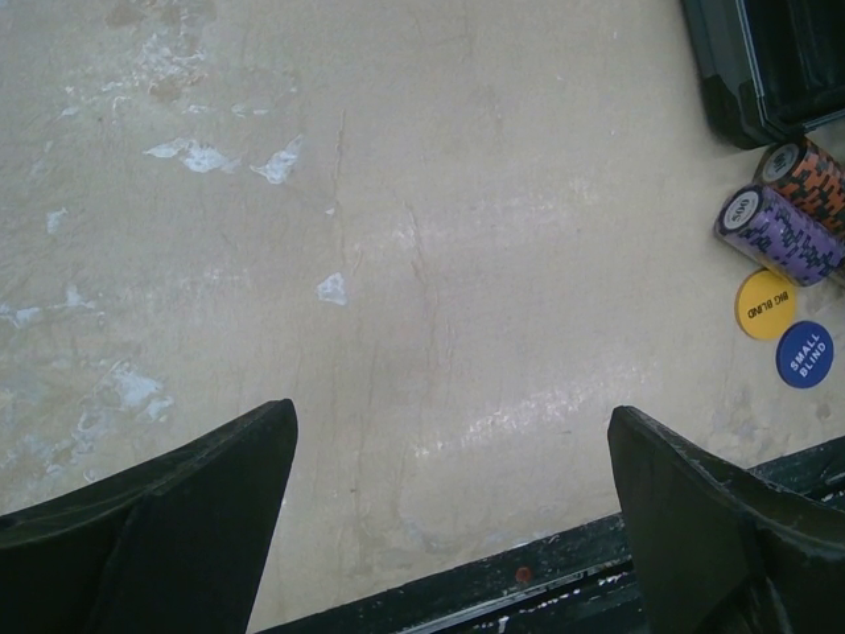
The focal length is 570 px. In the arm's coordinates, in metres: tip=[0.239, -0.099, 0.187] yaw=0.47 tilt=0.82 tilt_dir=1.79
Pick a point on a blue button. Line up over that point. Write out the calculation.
Blue button: pixel (804, 353)
Where the gripper would land: (381, 344)
Offset right in the picture ≈ 0.296 m
Offset up in the picture ≈ -0.011 m
Picture right, in the arm's axes = (cos(yaw), sin(yaw)) = (cos(0.47), sin(0.47)) = (0.892, 0.453)
Picture up, in the arm's axes = (-sin(yaw), cos(yaw)) = (-0.453, 0.892)
Move = offset right × picture right + offset up × picture up = 0.296 × (0.892, 0.453) + (-0.011) × (-0.453, 0.892) = (0.269, 0.124) m
Goal = tip + move = (0.239, -0.099) + (0.269, 0.124) = (0.508, 0.025) m
Length of the move = √(0.269² + 0.124²) = 0.296 m
Lined up before moving (within 0.02 m)? 0.296 ≥ 0.02, so no
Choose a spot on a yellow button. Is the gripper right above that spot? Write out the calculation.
Yellow button: pixel (766, 296)
Where the gripper would land: (381, 344)
Offset right in the picture ≈ 0.259 m
Offset up in the picture ≈ 0.029 m
Picture right, in the arm's axes = (cos(yaw), sin(yaw)) = (cos(0.47), sin(0.47)) = (0.892, 0.453)
Picture up, in the arm's axes = (-sin(yaw), cos(yaw)) = (-0.453, 0.892)
Move = offset right × picture right + offset up × picture up = 0.259 × (0.892, 0.453) + 0.029 × (-0.453, 0.892) = (0.218, 0.143) m
Goal = tip + move = (0.239, -0.099) + (0.218, 0.143) = (0.457, 0.044) m
Length of the move = √(0.218² + 0.143²) = 0.261 m
Lined up (within 0.02 m)? 0.261 ≥ 0.02, so no
